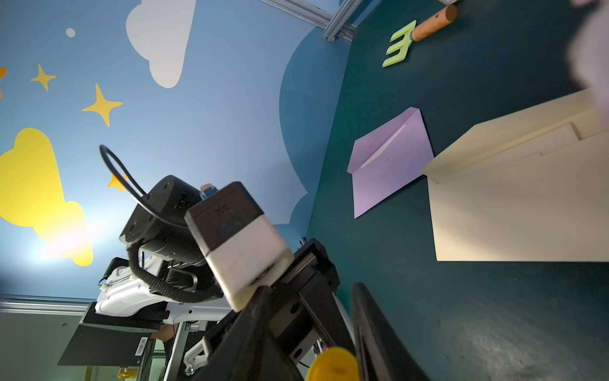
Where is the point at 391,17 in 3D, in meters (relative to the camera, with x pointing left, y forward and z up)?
(-0.209, 0.512, 0.359)

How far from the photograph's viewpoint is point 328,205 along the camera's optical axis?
0.633 m

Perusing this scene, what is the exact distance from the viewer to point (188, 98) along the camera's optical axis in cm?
64.8

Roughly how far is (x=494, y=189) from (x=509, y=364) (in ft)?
0.495

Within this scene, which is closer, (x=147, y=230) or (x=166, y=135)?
(x=147, y=230)

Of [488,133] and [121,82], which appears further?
[121,82]

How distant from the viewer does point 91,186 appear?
61.3 cm

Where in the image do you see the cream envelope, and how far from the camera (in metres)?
(511, 215), 0.211 metres

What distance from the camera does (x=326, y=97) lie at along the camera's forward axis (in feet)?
2.443

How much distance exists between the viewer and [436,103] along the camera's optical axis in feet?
1.083

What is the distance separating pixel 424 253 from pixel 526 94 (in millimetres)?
204

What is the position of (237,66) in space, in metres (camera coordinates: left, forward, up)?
(0.213, 0.672, 0.327)

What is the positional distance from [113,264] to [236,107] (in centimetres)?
49.9

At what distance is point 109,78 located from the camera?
23.40 inches

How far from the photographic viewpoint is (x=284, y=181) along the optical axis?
0.742 meters

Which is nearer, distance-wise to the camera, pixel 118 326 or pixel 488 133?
pixel 488 133

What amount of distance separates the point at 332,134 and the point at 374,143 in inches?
11.57

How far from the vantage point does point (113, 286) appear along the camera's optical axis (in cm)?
33.3
